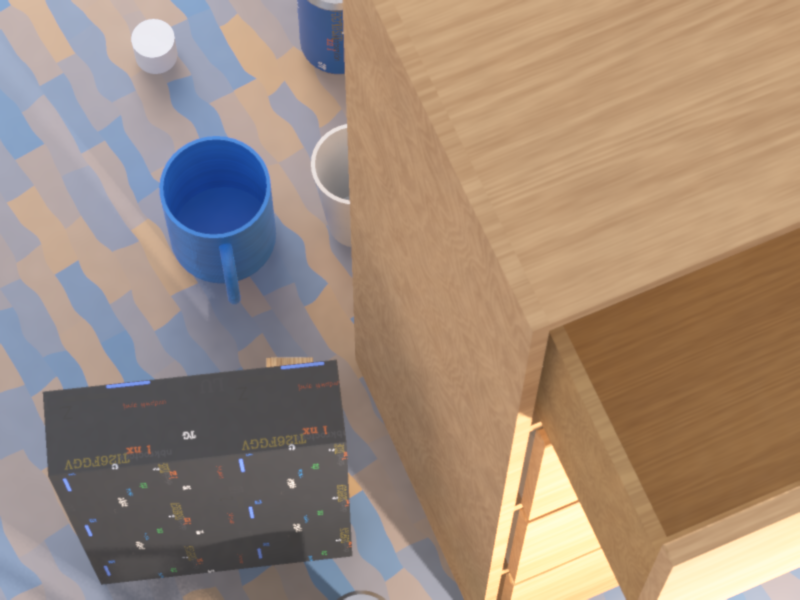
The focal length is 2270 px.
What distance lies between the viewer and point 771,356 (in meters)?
1.28

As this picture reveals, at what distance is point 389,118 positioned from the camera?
1.26 m

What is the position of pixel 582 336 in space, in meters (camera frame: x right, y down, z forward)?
(0.104, 0.021, 1.289)

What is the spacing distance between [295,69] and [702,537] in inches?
35.93

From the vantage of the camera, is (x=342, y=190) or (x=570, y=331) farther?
(x=342, y=190)

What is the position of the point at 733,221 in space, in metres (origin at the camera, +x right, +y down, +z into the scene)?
(0.167, -0.039, 1.137)

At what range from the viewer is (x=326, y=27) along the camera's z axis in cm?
183.4

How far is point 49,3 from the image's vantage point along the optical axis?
193.8 centimetres

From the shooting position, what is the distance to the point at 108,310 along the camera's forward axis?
1.84 m

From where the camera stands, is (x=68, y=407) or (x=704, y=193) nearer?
(x=704, y=193)

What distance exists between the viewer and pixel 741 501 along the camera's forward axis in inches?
49.39

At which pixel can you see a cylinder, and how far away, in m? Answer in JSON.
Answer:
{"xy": [154, 46], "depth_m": 1.890}

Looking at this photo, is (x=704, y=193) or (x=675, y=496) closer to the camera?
(x=704, y=193)

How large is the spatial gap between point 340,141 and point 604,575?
1.308ft

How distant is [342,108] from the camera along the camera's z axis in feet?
6.25

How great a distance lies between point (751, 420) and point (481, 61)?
26.7cm

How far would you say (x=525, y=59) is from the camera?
3.835ft

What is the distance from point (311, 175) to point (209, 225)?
9.5cm
